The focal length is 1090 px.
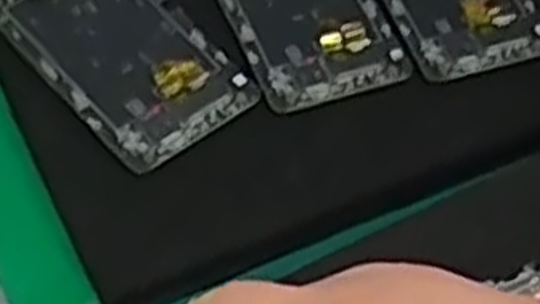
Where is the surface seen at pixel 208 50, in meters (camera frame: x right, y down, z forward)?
(-0.029, -0.049, 0.524)

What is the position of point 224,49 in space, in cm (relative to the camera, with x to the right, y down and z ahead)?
(-2.2, -5.0, 52.7)

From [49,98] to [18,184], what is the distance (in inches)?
1.69

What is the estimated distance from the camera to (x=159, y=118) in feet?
1.631

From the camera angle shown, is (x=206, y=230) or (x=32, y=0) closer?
(x=206, y=230)

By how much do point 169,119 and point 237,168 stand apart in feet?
0.125

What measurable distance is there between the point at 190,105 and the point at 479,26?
15.1 centimetres

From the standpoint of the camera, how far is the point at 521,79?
1.702ft

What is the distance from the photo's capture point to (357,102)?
50.7 cm

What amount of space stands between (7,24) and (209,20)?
9.5 centimetres

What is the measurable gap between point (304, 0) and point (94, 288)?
0.181 meters

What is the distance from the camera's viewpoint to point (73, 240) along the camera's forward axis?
471 millimetres

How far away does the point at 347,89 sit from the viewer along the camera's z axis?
1.682ft

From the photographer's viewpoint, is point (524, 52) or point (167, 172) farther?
point (524, 52)

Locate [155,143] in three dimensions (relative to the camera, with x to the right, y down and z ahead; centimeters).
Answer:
(-5.1, -0.4, 49.0)

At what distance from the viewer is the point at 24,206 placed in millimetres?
483

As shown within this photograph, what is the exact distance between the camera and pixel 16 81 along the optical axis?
1.689 feet

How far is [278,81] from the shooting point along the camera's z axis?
1.688 feet

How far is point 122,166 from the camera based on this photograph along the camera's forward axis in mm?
486

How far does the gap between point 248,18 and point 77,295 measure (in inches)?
6.43
